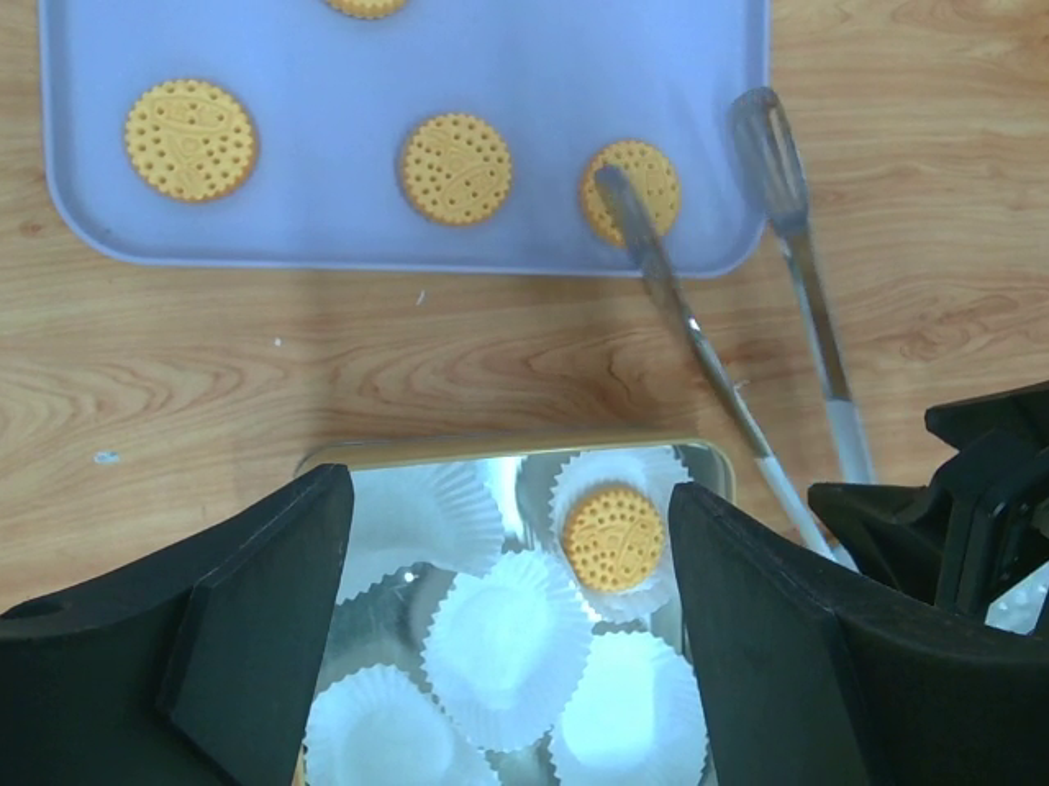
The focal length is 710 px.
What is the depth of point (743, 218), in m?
0.34
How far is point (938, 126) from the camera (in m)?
0.38
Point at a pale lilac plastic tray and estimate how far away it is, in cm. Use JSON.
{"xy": [582, 72], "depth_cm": 32.3}
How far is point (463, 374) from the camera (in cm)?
32.2
